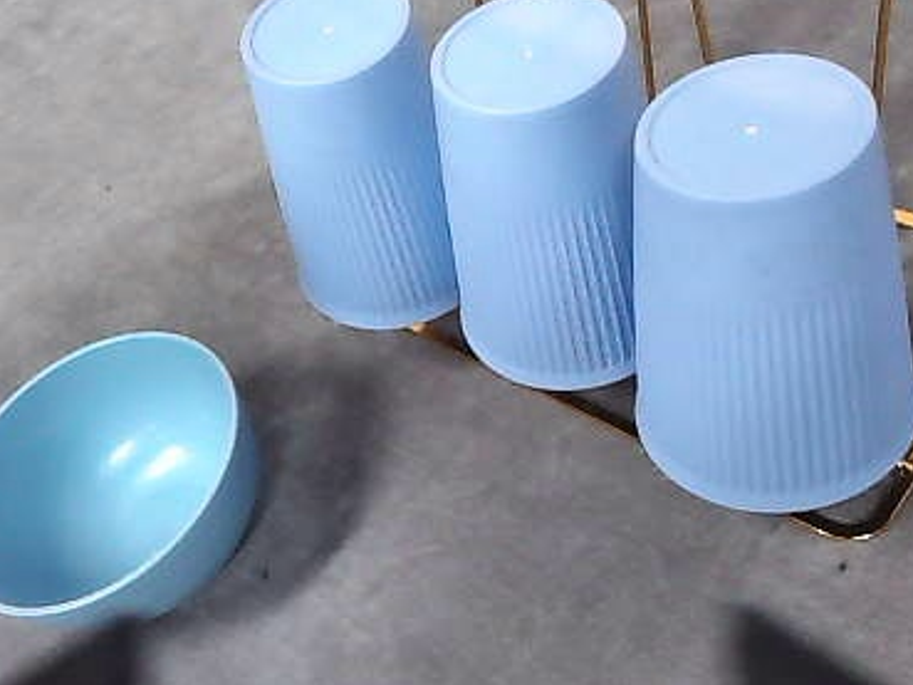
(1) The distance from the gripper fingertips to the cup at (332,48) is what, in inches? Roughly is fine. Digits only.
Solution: 10
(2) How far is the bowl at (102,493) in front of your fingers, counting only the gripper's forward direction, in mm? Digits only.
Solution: 305
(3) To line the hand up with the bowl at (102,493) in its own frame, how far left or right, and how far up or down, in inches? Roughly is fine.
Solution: left 5; down 5
